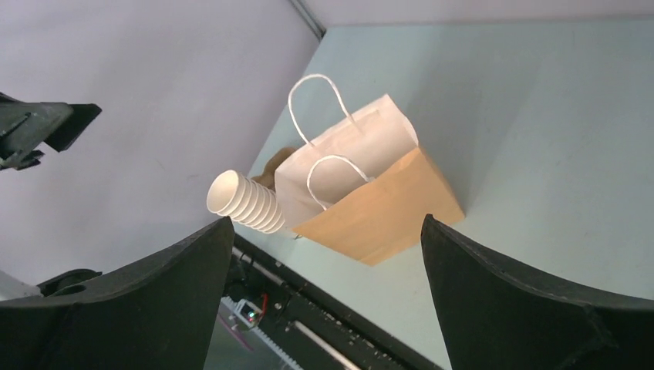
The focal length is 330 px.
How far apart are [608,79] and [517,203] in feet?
0.876

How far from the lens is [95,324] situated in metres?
0.060

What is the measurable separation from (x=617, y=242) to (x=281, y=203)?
0.500 m

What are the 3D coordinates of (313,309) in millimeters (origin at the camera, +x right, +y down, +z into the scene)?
(-35, 264, 706)

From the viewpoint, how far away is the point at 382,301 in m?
0.637

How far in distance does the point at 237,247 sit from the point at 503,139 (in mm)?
692

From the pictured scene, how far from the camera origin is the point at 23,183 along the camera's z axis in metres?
0.673

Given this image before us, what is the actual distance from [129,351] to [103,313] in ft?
0.047

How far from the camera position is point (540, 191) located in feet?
1.852

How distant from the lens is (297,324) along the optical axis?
28.04 inches

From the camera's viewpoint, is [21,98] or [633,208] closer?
[633,208]

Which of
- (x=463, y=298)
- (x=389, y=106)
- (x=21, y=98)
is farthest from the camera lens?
(x=21, y=98)

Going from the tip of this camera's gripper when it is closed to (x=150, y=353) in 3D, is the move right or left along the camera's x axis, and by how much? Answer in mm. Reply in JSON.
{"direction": "left", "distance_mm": 41}

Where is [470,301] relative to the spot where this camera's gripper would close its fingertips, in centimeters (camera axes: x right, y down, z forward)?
(4.3, 1.7, -5.3)

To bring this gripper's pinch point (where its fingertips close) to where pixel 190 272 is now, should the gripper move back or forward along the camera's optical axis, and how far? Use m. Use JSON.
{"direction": "back", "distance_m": 0.048}

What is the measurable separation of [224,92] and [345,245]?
0.614 meters

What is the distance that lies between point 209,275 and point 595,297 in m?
0.109

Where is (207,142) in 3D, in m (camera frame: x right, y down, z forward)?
(-0.348, -0.120, 0.939)

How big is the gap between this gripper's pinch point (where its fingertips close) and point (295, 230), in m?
0.326

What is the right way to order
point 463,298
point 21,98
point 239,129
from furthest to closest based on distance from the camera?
1. point 239,129
2. point 21,98
3. point 463,298

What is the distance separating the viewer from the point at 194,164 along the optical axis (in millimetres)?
928

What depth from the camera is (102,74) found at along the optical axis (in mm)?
717

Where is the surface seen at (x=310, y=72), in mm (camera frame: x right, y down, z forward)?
(-60, -348, 1027)

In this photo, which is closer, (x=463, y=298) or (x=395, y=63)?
(x=463, y=298)

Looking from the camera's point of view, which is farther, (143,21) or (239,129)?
(239,129)

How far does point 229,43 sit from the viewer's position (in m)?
0.904

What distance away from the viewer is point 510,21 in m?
0.720
